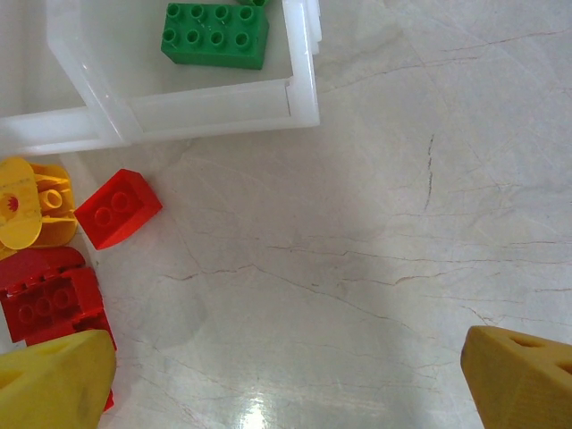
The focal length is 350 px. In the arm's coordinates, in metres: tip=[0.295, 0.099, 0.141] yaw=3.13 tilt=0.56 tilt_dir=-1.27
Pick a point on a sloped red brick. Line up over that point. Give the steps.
Sloped red brick: pixel (118, 207)
Spot straight below the gripper: (326, 286)
Gap right in the image: about -0.133 m
Gap up in the image: about 0.052 m
Image right, in the arm's axes = (cos(yaw), sin(yaw)) = (cos(3.13), sin(3.13)) = (-1.000, 0.012)
Image up, in the arm's axes = (-sin(yaw), cos(yaw)) = (-0.012, -1.000)
Move = gap right * image right + gap up * image up = -0.133 * (-1.000, 0.012) + 0.052 * (-0.012, -1.000) = (0.132, -0.054) m
New position = tip + move = (0.295, 0.099) + (0.132, -0.054) = (0.427, 0.045) m
Length of the move = sqrt(0.132^2 + (-0.054)^2) = 0.143 m
Lined up to begin with (within 0.02 m)? 0.143 >= 0.02, so no
